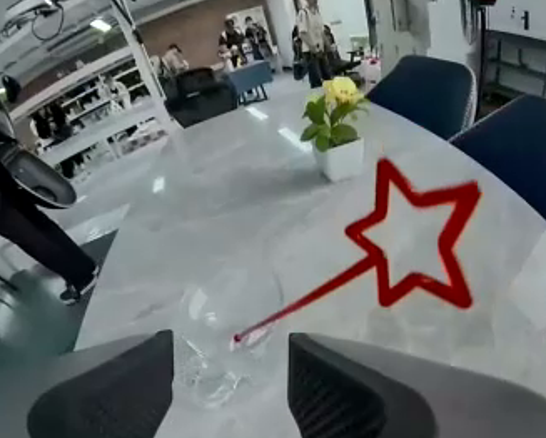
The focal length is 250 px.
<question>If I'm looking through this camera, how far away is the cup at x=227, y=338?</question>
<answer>26.6 cm</answer>
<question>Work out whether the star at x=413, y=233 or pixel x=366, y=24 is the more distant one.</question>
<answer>Pixel x=366, y=24</answer>
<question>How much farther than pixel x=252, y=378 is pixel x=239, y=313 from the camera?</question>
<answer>6.0 cm</answer>
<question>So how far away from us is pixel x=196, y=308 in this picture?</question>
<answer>30.4 cm</answer>
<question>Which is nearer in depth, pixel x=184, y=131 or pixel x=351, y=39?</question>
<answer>Pixel x=184, y=131</answer>
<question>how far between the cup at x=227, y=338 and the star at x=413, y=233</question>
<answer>27.0 cm</answer>
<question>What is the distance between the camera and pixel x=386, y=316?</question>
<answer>25.4 cm</answer>
